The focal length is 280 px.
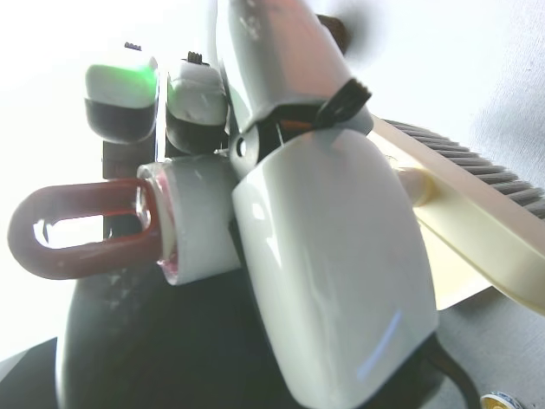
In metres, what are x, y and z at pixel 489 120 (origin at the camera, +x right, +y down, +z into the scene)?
(0.172, -0.067, 0.212)

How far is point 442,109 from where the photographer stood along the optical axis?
0.240 metres

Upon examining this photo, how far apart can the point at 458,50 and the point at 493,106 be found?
53 millimetres

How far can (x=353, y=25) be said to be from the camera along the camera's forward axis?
0.958 ft

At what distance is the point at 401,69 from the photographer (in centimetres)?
26.1

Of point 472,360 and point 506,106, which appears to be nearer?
point 506,106

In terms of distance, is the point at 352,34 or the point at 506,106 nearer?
the point at 506,106

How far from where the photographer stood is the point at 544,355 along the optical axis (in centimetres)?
22.4

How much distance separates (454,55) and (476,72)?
23 mm

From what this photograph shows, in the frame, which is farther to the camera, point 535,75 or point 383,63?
point 383,63

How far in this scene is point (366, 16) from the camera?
0.276 meters

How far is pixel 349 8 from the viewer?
290 millimetres

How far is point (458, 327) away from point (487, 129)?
0.216 meters

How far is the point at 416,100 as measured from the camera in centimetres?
25.8

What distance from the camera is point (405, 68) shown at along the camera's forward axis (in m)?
0.258

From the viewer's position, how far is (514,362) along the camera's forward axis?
9.78 inches

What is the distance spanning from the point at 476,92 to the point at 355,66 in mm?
132

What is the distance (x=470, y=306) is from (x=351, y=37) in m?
0.313

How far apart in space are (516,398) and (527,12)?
0.351 m

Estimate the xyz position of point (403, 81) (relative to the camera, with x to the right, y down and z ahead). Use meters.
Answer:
(0.125, -0.118, 0.264)

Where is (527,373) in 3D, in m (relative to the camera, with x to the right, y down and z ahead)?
(0.249, 0.165, 0.240)
